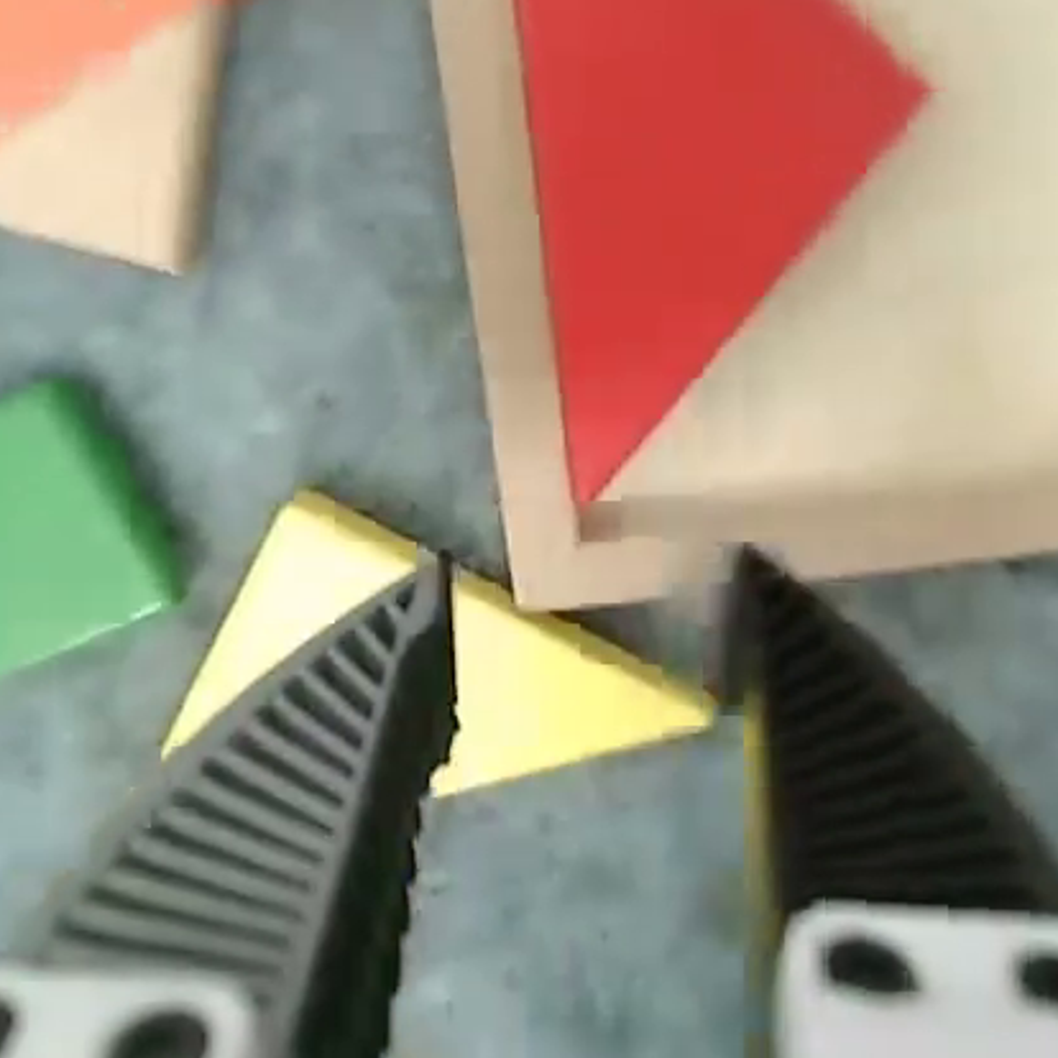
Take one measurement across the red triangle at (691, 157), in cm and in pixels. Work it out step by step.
Physical size ≈ 4.6 cm
Edges: (538, 175), (898, 133)
Apparent size = sqrt((898 - 538)^2 + (175 - 133)^2) = 362 px
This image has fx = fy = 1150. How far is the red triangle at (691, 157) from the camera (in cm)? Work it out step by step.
Depth = focal length * physical size / apparent size = 1150 * 4.6 / 362 = 14.6 cm
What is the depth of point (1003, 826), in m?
0.088
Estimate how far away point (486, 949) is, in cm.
19.1
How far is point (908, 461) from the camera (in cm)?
16.6
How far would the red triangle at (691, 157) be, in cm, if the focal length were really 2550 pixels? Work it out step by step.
Depth = focal length * physical size / apparent size = 2550 * 4.6 / 362 = 32.4 cm
